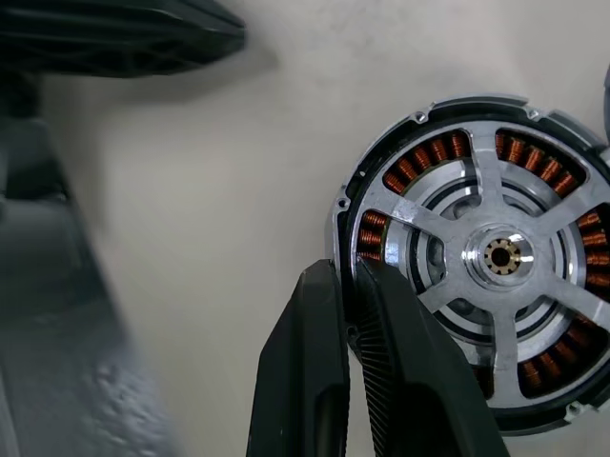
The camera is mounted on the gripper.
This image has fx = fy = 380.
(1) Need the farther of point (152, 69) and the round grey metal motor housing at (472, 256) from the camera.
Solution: point (152, 69)
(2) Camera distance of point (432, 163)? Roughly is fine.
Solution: 10 cm
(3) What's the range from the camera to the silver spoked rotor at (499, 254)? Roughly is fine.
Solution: 9 cm
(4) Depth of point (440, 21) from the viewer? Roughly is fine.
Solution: 15 cm
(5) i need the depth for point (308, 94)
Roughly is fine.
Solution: 15 cm
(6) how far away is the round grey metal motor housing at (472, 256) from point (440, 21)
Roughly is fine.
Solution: 11 cm
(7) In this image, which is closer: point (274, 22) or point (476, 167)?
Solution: point (476, 167)
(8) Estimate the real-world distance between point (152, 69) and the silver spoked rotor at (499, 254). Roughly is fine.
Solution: 13 cm
